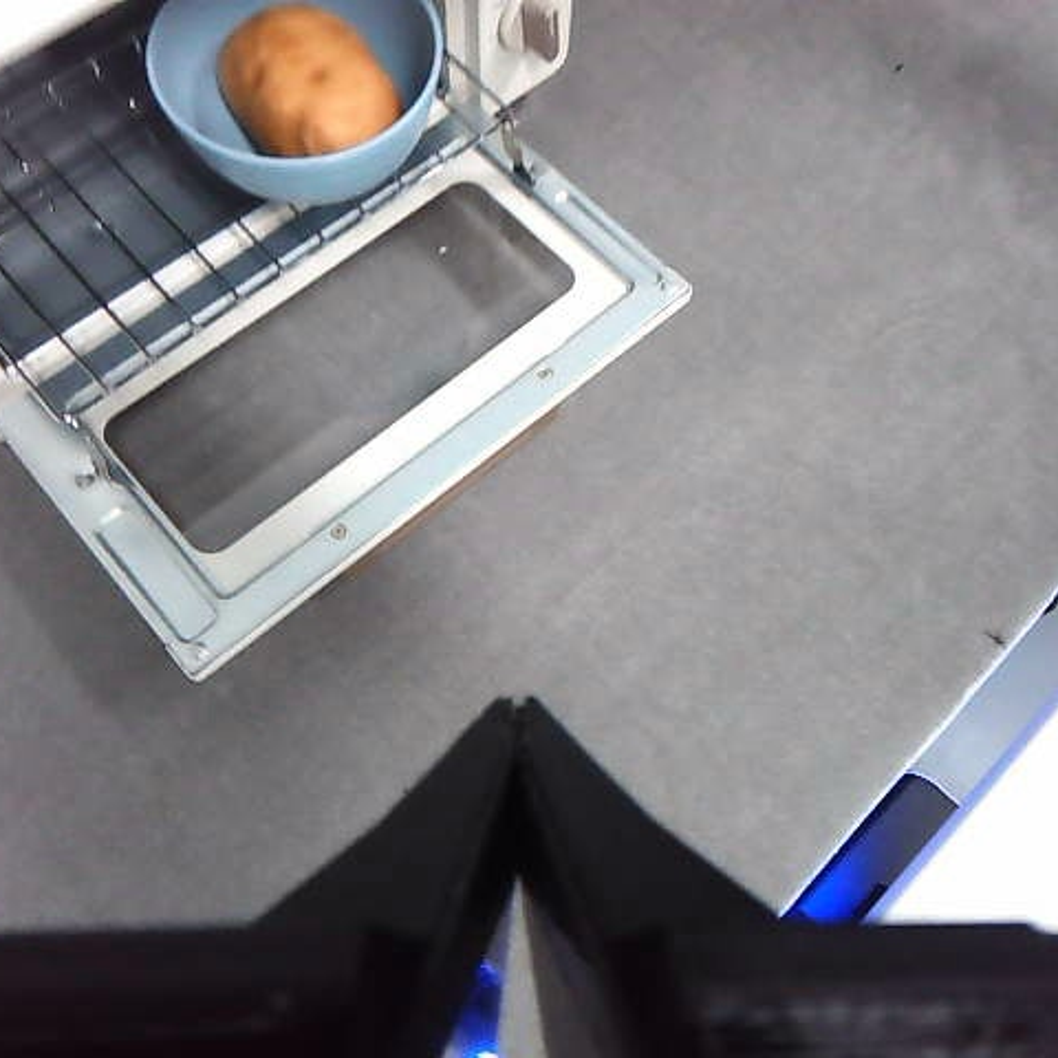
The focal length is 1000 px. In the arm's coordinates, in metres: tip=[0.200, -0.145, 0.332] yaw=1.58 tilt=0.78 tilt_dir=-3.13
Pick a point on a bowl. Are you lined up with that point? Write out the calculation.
Bowl: pixel (179, 98)
Spot straight below the gripper: (529, 923)
Error right in the picture ≈ -0.149 m
Error up in the picture ≈ 0.335 m
Picture right, in the arm's axes = (cos(yaw), sin(yaw)) = (cos(1.58), sin(1.58)) = (-0.009, 1.000)
Picture up, in the arm's axes = (-sin(yaw), cos(yaw)) = (-1.000, -0.009)
Move = error right · picture right + error up · picture up = -0.149 · (-0.009, 1.000) + 0.335 · (-1.000, -0.009) = (-0.334, -0.152) m
Target = tip + move = (0.200, -0.145) + (-0.334, -0.152) = (-0.134, -0.297) m
Length of the move = √((-0.334)² + (-0.152)²) = 0.367 m
Lined up (within 0.02 m)? 0.367 ≥ 0.02, so no
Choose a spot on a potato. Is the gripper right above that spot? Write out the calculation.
Potato: pixel (307, 80)
Spot straight below the gripper: (529, 923)
Error right in the picture ≈ -0.087 m
Error up in the picture ≈ 0.322 m
Picture right, in the arm's axes = (cos(yaw), sin(yaw)) = (cos(1.58), sin(1.58)) = (-0.009, 1.000)
Picture up, in the arm's axes = (-sin(yaw), cos(yaw)) = (-1.000, -0.009)
Move = error right · picture right + error up · picture up = -0.087 · (-0.009, 1.000) + 0.322 · (-1.000, -0.009) = (-0.321, -0.090) m
Target = tip + move = (0.200, -0.145) + (-0.321, -0.090) = (-0.121, -0.235) m
Length of the move = √((-0.321)² + (-0.090)²) = 0.333 m
Lined up (within 0.02 m)? 0.333 ≥ 0.02, so no
